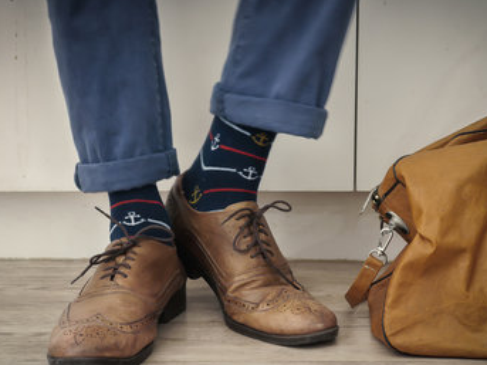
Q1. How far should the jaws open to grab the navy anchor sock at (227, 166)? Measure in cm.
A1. approx. 8.9 centimetres

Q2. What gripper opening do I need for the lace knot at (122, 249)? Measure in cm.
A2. approx. 8.8 centimetres

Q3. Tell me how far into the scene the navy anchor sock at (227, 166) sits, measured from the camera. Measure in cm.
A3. approx. 120.0 centimetres

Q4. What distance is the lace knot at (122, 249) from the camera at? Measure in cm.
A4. approx. 115.1 centimetres

